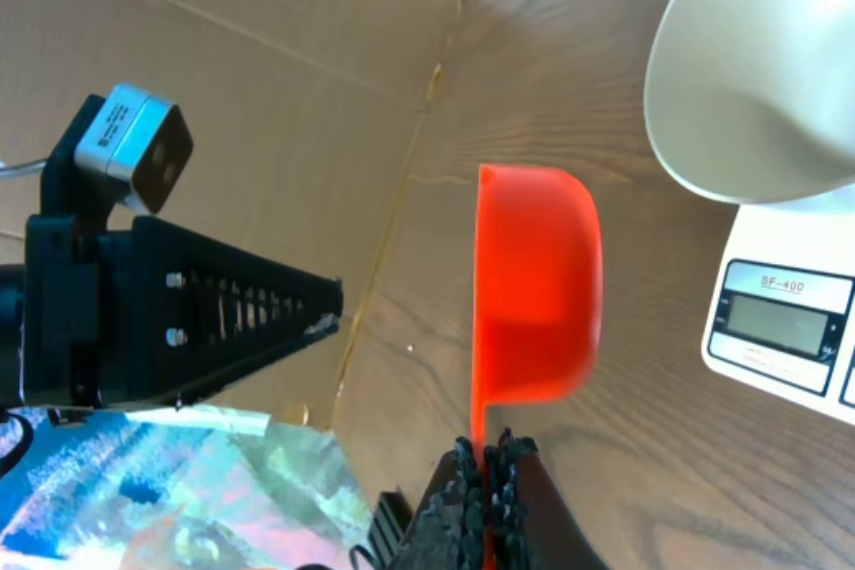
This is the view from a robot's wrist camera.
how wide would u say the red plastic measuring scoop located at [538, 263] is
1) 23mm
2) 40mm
1
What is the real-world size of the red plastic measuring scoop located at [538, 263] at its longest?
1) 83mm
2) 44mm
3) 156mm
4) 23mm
2
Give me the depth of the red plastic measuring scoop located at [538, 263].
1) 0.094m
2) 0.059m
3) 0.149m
1
